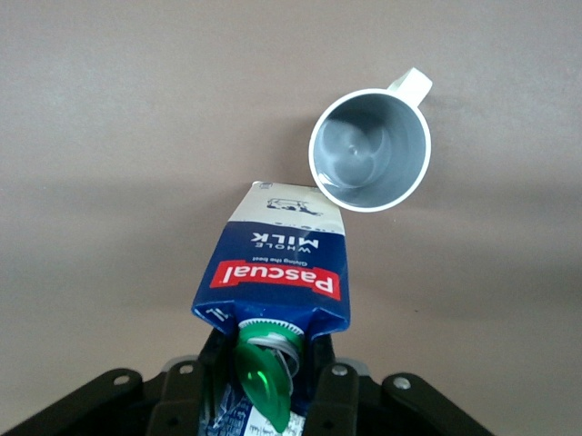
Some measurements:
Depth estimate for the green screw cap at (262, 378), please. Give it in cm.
Approx. 13 cm
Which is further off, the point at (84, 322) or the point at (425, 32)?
The point at (84, 322)
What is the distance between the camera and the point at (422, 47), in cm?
Approx. 31 cm
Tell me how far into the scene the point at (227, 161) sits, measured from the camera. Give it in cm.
Approx. 34 cm
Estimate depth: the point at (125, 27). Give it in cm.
Approx. 32 cm
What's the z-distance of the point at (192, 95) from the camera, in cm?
Approx. 33 cm
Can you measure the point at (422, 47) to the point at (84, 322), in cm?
Approx. 44 cm
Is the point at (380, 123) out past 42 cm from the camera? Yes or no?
No
